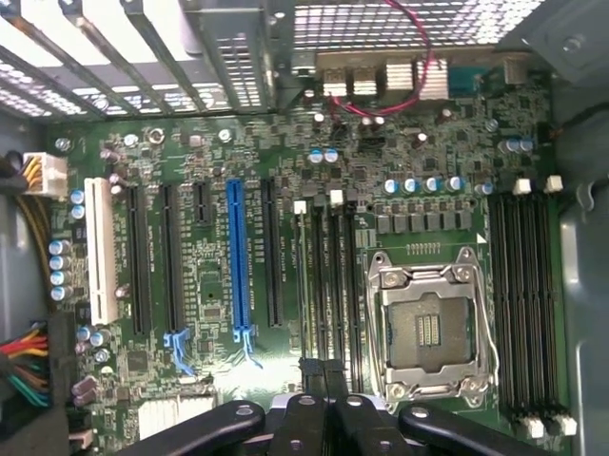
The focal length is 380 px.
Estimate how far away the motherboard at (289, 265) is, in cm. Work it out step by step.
Physical size ≈ 31.4 cm
Endpoints: (54, 279), (559, 251)
Size in pixels = sqrt((559 - 54)^2 + (279 - 251)^2) = 506 px
Distance = focal length * physical size / size in pixels = 380 * 31.4 / 506 = 23.6 cm
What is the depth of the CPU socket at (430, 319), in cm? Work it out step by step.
Physical size ≈ 8.2 cm
Endpoints: (428, 265), (435, 397)
Size in pixels = sqrt((435 - 428)^2 + (397 - 265)^2) = 132 px
Distance = focal length * physical size / size in pixels = 380 * 8.2 / 132 = 23.6 cm
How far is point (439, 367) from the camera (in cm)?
23.4
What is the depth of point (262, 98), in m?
0.210
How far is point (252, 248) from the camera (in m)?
0.233
